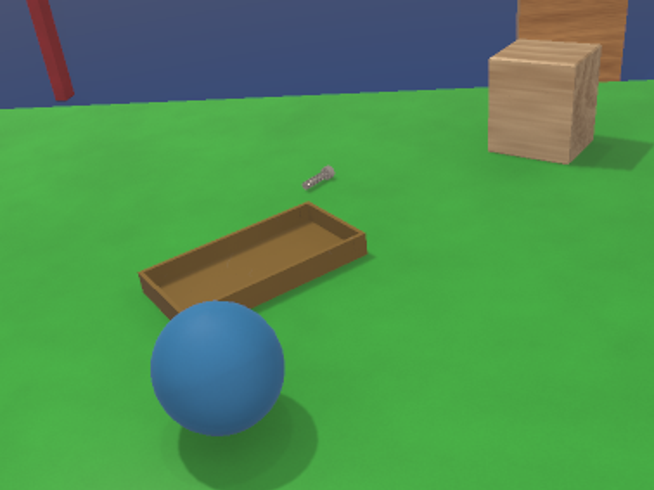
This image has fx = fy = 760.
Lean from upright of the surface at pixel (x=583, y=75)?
~0 deg.
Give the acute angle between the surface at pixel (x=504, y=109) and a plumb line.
~0 deg.
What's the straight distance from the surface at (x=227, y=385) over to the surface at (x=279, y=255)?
~11.4 cm.
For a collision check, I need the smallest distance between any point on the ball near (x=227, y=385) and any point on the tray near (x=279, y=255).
~2.9 cm.
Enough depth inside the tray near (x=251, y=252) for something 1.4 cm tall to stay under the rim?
No.
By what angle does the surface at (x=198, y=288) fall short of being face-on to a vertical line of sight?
~0 deg.
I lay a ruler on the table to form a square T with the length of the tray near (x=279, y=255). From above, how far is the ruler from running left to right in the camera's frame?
~58 deg.
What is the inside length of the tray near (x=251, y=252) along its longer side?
~7.9 cm.
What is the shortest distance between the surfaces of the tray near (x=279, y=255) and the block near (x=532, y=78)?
~10.1 cm.
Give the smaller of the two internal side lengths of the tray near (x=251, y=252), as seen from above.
~3.7 cm.
